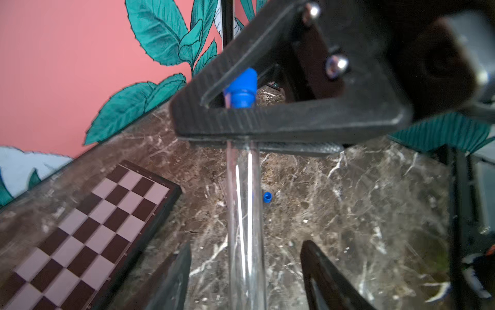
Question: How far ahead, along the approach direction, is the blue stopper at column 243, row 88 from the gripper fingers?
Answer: Something like 24 millimetres.

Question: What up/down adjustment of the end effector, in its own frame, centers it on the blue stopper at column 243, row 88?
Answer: It's 75 millimetres up.

